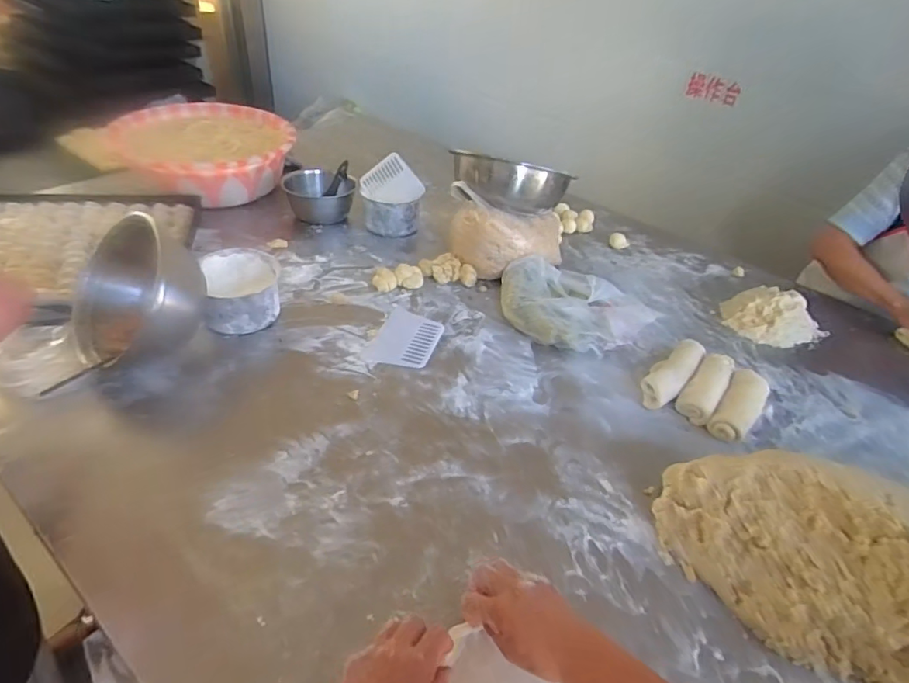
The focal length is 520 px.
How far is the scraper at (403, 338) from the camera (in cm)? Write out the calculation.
Edges: (401, 307), (372, 364)
Actual size ≈ 11.8 cm
Apparent size = √((401 − 372)² + (364 − 307)²) = 64 px
Depth = focal length × actual size ÷ apparent size = 520 × 11.8 ÷ 64 = 95.9 cm
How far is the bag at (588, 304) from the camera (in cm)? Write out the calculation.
Edges: (504, 270), (654, 321)
Actual size ≈ 31.6 cm
Apparent size = √((654 − 504)² + (321 − 270)²) = 158 px
Depth = focal length × actual size ÷ apparent size = 520 × 31.6 ÷ 158 = 104.0 cm
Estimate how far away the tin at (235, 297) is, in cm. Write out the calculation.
Edges: (240, 248), (240, 335)
Actual size ≈ 15.9 cm
Apparent size = 335 − 248 = 87 px
Depth = focal length × actual size ÷ apparent size = 520 × 15.9 ÷ 87 = 95.0 cm
